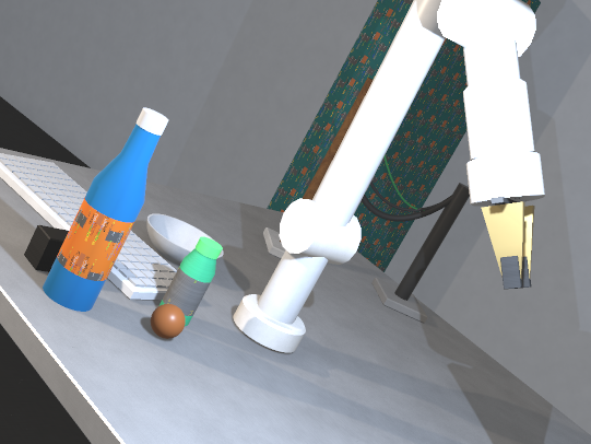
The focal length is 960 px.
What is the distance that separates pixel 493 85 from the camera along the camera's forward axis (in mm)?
988

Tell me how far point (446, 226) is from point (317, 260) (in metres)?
0.520

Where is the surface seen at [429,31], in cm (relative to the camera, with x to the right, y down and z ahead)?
(15.8, -22.4, 114.2)

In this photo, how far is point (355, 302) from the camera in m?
1.601

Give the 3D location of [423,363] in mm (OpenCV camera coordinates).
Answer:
(196, 218, 1483)

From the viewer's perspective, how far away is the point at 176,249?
130.2cm

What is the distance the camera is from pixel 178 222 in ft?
4.613

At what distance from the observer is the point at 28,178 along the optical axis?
4.278 ft

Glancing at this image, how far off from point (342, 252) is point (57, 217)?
0.371 m

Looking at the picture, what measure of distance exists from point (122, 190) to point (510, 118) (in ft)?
1.336

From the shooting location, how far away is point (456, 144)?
285.3 centimetres

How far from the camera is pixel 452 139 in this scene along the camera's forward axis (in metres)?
2.827

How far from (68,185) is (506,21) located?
26.45 inches

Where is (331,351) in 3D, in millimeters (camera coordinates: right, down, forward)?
(50, 179, 1330)

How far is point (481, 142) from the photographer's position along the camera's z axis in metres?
0.993

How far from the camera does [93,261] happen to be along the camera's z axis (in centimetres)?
102.8
